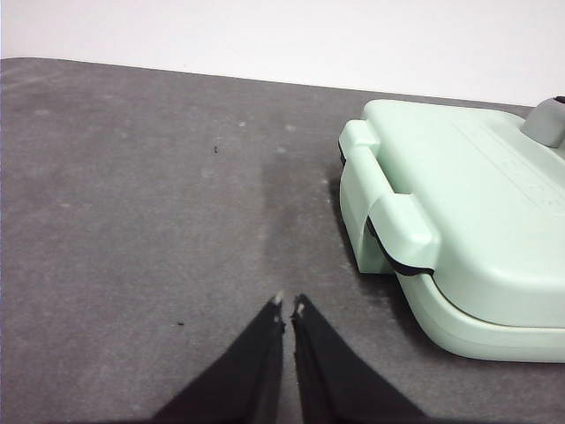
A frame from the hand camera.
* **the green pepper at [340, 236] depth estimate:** No green pepper in this image
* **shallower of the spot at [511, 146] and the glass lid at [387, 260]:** Not in this picture
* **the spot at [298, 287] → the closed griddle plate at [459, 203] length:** 12.3 centimetres
